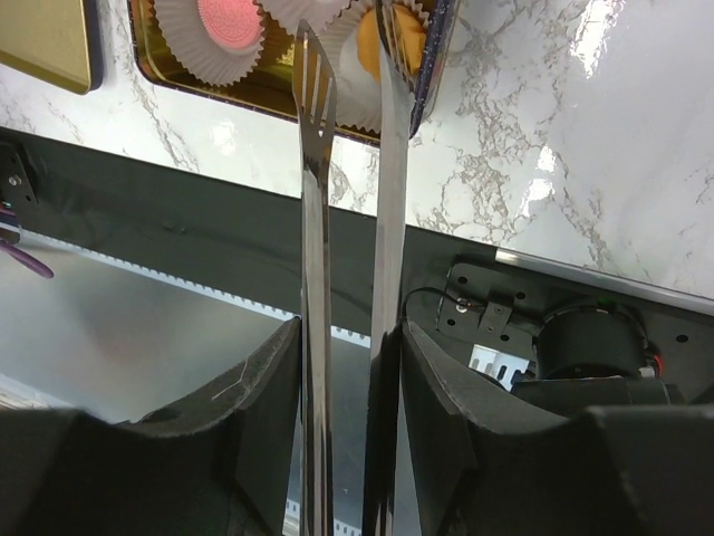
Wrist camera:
Prompt: ok so the orange cookie near column 368, row 38 and the black base rail near column 224, row 190, which one is further away from the camera in this shot
Response: black base rail

Prompt: Say the depth of the point at column 700, row 120. Report lengths in millimeters.
Response: 219

Prompt: please estimate depth for the point at column 277, row 68
Report lengths in millimeters.
Response: 277

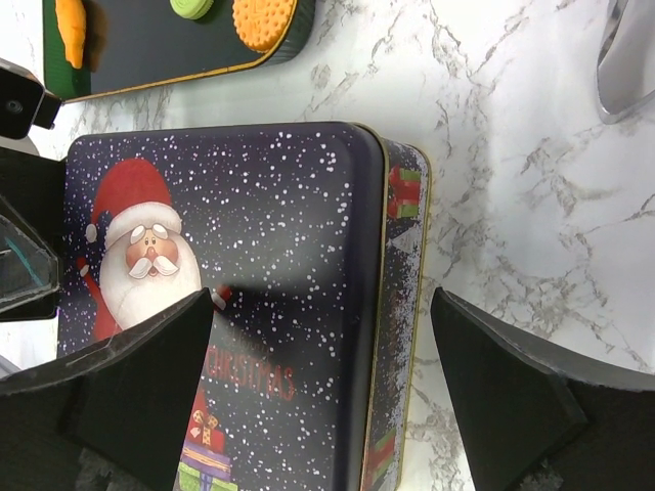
Prompt: ok so the cookies near column 264, row 18 and the point at column 197, row 175, which one is further away from the camera in this shot
Response: cookies near column 264, row 18

Prompt: Say the depth of the point at column 358, row 349. Report lengths in millimeters.
Response: 132

Prompt: please estimate depth for the point at column 100, row 449
Report lengths in millimeters.
Response: 76

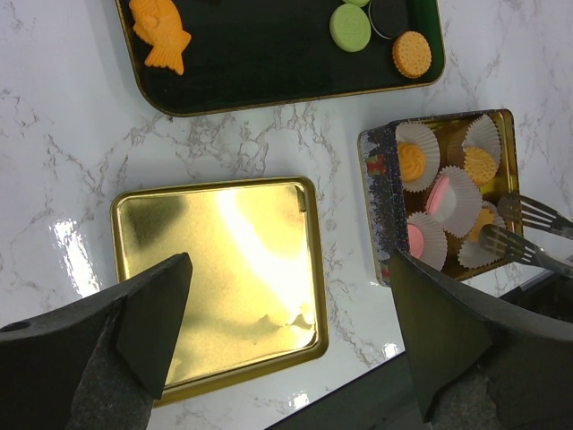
Prompt: ok so the fish cookie near column 162, row 37 and the gold lid near column 216, row 279, which one is further away from the camera in this shot
Response: gold lid

Prompt: Say the depth of the point at column 228, row 136. Report lengths in millimeters.
Response: 307

Prompt: please estimate depth for the tin near column 376, row 179
Report lengths in millimeters.
Response: 344

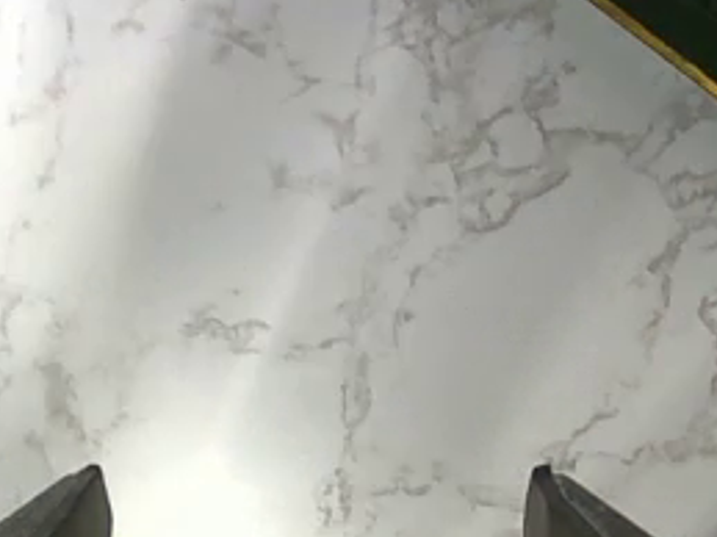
Prompt: ok so the point at column 267, row 460 and the point at column 67, row 1, which one is further away from the camera in this shot
Response: point at column 67, row 1

Prompt: Say the depth of the point at column 231, row 303. Report lengths in millimeters.
Response: 354

Prompt: please estimate depth for the point at column 308, row 211
Report lengths in millimeters.
Response: 333

